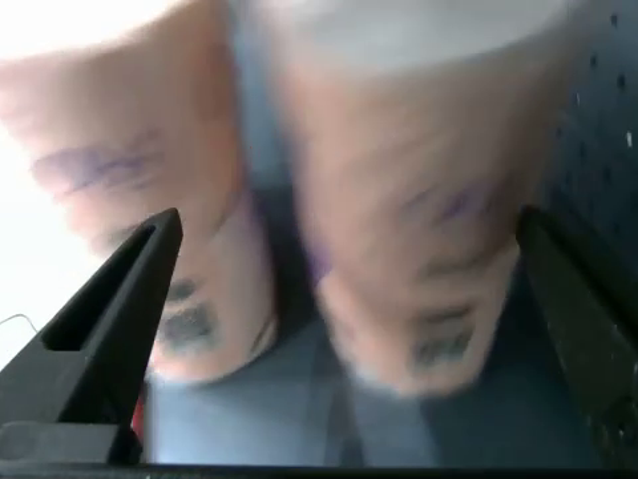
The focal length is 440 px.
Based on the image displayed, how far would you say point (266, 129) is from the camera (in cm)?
38.5

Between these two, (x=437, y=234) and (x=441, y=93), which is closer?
(x=441, y=93)

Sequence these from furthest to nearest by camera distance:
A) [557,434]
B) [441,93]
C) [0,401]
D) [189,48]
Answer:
[557,434] → [189,48] → [441,93] → [0,401]

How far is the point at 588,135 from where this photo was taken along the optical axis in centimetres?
27.4

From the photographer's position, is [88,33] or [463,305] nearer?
[88,33]

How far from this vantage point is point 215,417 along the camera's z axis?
0.692 ft

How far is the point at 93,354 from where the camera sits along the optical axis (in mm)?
76

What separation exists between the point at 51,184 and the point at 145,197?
2.7 cm

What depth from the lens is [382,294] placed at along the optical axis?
154 millimetres

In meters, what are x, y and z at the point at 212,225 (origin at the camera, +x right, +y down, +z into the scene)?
(-0.040, -0.005, 0.162)

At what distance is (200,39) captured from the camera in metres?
0.121

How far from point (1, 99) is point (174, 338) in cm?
12.1

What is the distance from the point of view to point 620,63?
0.252 meters

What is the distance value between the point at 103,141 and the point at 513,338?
21.3 cm

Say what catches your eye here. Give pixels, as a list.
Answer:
- pink pack (394, 200)

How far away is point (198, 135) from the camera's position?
0.136m

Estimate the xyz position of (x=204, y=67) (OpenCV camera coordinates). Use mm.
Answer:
(-34, -51, 126)

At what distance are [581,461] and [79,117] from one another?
0.239m
